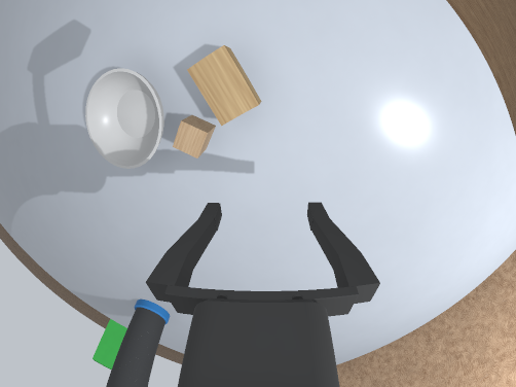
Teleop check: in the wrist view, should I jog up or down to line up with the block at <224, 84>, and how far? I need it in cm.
Up by 9.2 centimeters.
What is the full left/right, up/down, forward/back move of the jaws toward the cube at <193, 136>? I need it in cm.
Left by 6.4 centimeters / up by 4.8 centimeters / forward by 4.3 centimeters.
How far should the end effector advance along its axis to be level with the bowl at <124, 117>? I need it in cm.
~7.1 centimeters.
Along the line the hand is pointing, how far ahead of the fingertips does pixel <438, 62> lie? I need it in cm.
~5.9 centimeters.
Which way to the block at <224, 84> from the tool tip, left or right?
Left.
